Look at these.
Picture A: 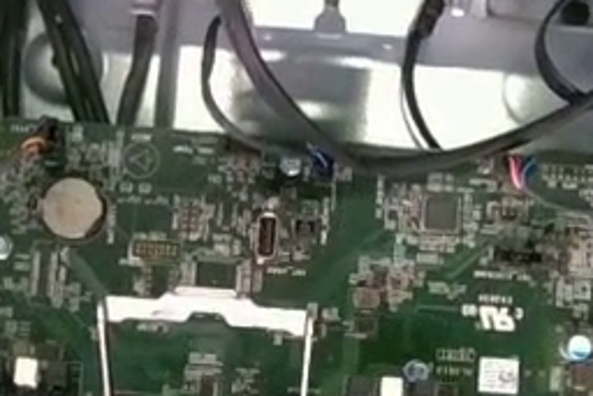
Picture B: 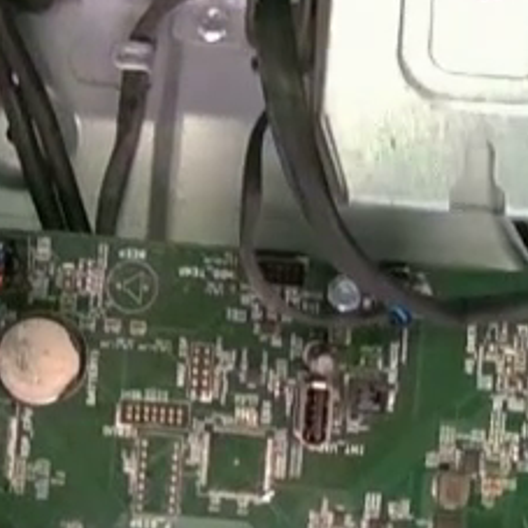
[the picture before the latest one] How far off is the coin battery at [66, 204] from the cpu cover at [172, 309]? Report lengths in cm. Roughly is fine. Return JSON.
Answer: {"answer_cm": 5}
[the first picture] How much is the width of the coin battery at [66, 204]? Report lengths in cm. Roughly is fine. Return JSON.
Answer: {"answer_cm": 2}
